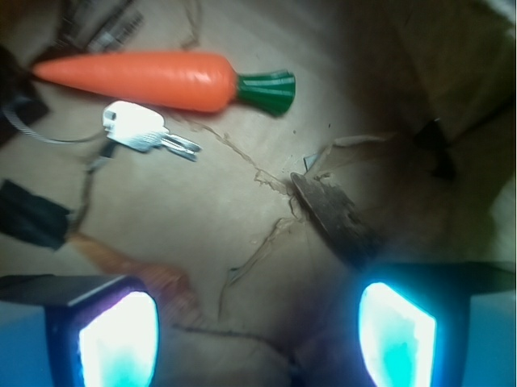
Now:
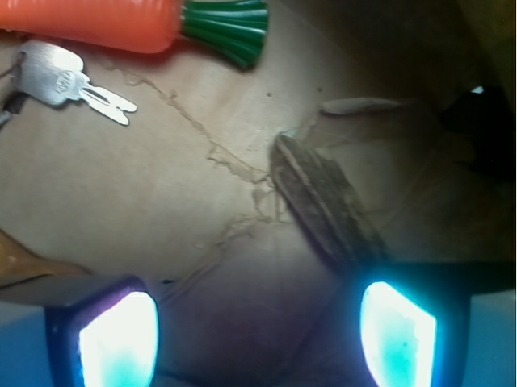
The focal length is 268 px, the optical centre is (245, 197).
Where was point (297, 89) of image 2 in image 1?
[314, 126]
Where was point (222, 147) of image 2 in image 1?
[264, 172]
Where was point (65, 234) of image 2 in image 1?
[156, 242]
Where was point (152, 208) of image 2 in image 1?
[218, 218]
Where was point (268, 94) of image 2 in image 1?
[294, 132]
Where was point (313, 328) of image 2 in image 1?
[337, 293]
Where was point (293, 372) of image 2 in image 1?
[326, 327]
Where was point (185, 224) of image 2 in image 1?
[242, 228]
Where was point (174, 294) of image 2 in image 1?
[240, 278]
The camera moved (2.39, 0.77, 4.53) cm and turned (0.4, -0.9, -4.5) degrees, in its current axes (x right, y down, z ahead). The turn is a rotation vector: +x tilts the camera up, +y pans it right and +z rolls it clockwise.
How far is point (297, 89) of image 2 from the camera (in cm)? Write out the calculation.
Same point in image 1: (314, 126)
Lens distortion: small
Without the rotation = (314, 126) rotated by (-0.4, 0.9, 4.5) degrees = (324, 134)
Disparity in y = 134 - 89 = 45 px
Pixels from centre = 134 - 197 = -63 px
Depth = (focal length * move down - pixels from centre * move ahead) / disparity = (268 * 0.77 - (-63) * 4.53) / 45 = (206.36 - (-285.39)) / 45 = 491.75 / 45 = 10.9 cm
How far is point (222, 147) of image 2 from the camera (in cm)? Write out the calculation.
Same point in image 1: (264, 172)
Lens distortion: small
Without the rotation = (264, 172) rotated by (-0.4, 0.9, 4.5) degrees = (270, 176)
Disparity in x = 270 - 222 = 48 px
Pixels from centre = 270 - 245 = 25 px
Depth = (focal length * move right - pixels from centre * move ahead) / disparity = (268 * 2.39 - 25 * 4.53) / 48 = (640.52 - 113.25) / 48 = 527.27 / 48 = 11.0 cm
